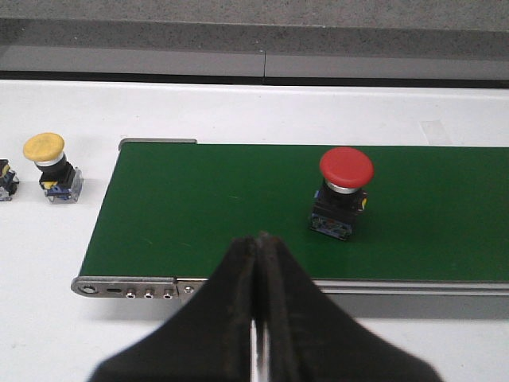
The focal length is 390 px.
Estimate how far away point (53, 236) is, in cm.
40.4
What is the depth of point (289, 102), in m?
0.558
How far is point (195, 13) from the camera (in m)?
0.522
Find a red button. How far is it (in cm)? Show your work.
Pixel: (345, 166)
Edge pixels: (320, 167), (373, 167)
Size in pixels = 373 − 320 = 53 px
Actual size ≈ 3.9 cm
Depth = focal length × actual size / size in pixels = 390 × 3.9 / 53 = 28.7 cm
